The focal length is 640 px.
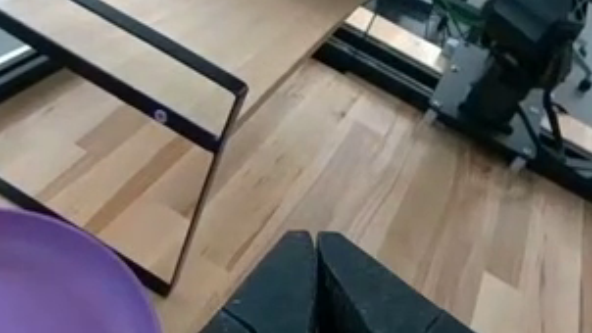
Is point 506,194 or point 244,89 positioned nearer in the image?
point 244,89

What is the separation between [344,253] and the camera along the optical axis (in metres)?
0.09

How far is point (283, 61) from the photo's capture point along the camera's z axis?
1.338 feet

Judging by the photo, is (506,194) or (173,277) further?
(506,194)

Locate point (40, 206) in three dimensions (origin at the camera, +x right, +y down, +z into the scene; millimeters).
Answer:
(-179, 28, 435)

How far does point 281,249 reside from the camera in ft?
0.32

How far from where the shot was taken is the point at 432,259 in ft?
1.80

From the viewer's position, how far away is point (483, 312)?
0.52m

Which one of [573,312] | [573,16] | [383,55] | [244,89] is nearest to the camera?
[244,89]

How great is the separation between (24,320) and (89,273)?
0.05m

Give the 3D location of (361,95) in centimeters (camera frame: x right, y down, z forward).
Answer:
(7.2, -8.0, 71.4)

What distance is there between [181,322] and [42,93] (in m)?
0.24

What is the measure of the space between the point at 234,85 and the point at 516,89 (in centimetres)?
46.2

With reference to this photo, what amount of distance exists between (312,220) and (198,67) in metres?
0.25

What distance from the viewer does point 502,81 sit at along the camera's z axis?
0.69 metres

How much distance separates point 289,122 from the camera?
624 millimetres

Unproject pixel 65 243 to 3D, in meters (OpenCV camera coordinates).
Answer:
(-0.145, 0.049, 0.393)

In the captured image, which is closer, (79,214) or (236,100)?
(236,100)

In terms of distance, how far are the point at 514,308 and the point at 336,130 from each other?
0.765 ft

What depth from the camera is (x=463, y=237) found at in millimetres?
585

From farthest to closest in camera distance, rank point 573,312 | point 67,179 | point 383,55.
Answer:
point 383,55
point 573,312
point 67,179

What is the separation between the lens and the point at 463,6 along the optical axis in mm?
2813

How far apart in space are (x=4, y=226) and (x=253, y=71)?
0.18 meters
